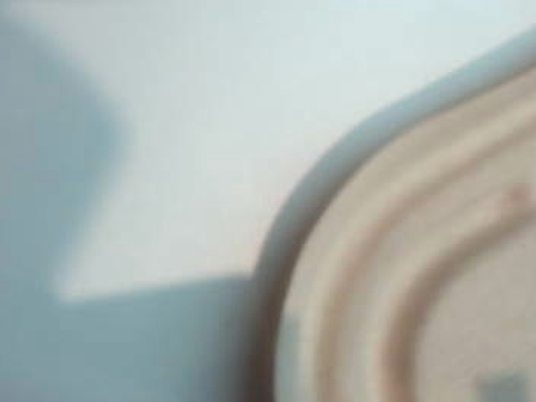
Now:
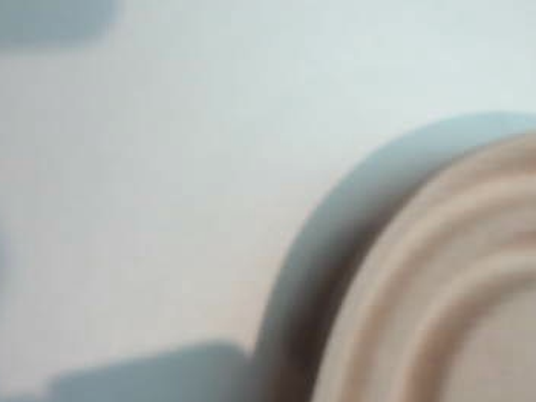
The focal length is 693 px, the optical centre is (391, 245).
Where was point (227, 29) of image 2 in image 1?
out of view
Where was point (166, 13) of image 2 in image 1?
out of view
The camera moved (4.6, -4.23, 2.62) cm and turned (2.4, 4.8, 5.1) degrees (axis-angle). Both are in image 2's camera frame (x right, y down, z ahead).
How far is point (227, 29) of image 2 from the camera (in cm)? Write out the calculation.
Same point in image 1: out of view, so can't triangulate
Depth ≈ 9.8 cm
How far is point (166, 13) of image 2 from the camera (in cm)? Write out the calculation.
Same point in image 1: out of view, so can't triangulate
Depth ≈ 9.5 cm
